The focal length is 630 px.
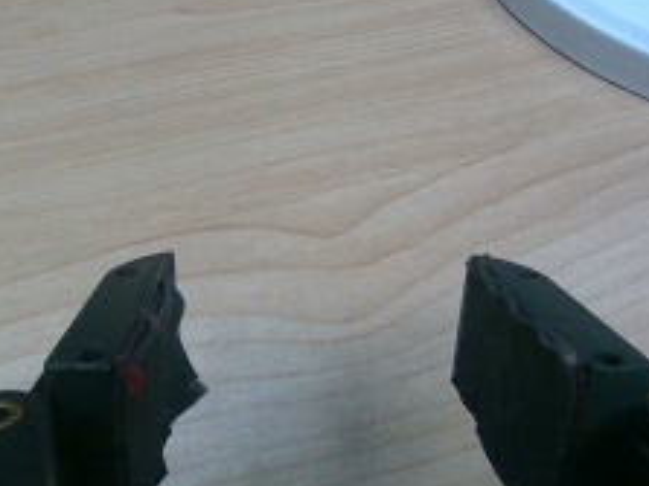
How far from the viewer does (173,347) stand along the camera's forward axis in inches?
3.61

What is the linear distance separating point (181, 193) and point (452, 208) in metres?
0.07

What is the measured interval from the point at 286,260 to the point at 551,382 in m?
0.09

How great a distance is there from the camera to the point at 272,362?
14.2 centimetres

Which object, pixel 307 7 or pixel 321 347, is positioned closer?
pixel 321 347

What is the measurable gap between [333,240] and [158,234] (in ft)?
0.15

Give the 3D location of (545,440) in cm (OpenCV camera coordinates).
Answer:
(2.7, 2.4, 7.9)

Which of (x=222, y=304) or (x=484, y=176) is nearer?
(x=222, y=304)

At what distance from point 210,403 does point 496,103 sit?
0.12 metres

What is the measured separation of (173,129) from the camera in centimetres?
18.8

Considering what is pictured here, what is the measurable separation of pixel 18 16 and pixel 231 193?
4.76 inches

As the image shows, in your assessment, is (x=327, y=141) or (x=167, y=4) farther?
(x=167, y=4)

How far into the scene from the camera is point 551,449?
0.255 ft

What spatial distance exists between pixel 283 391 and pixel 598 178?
10.2cm

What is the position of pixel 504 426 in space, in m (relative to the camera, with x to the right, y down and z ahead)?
(0.025, 0.026, 0.089)

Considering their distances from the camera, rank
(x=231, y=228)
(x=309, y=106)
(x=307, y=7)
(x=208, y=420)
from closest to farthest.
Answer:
(x=208, y=420) < (x=231, y=228) < (x=309, y=106) < (x=307, y=7)

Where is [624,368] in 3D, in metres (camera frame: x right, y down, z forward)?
(0.033, 0.014, 0.073)

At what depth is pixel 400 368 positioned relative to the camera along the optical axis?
14.2cm

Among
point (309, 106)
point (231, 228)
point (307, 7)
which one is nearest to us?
point (231, 228)

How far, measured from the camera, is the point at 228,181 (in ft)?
0.57

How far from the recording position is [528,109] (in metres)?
0.19

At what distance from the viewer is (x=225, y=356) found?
5.62 inches

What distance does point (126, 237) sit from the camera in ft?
0.54
